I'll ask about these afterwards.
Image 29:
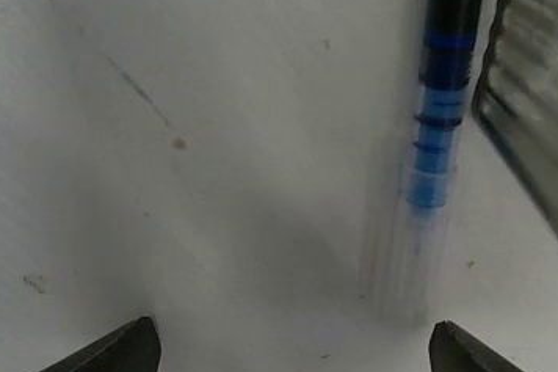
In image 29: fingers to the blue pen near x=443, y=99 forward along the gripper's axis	1.7 centimeters.
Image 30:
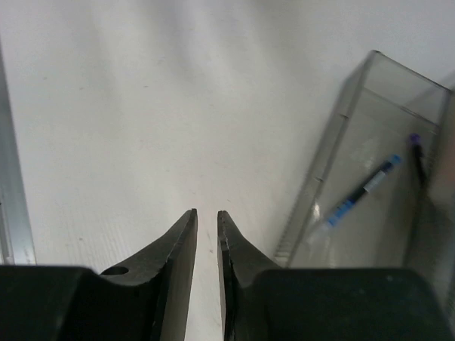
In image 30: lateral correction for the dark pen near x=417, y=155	Right.
